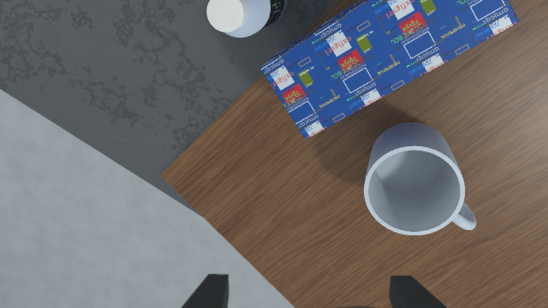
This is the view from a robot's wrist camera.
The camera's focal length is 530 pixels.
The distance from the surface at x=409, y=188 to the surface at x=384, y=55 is 7.4 inches.
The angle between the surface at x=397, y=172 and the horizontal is 0°.
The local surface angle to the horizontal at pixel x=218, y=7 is 0°.
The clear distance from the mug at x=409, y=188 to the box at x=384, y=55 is 1.9 inches.
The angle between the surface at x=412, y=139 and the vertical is 2°.
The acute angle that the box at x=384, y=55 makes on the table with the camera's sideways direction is 33°.
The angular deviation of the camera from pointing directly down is 23°.
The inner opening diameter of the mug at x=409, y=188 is 3.2 inches.
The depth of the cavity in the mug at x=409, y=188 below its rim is 3.2 inches.
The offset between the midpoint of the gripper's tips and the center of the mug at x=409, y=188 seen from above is 5.2 inches.
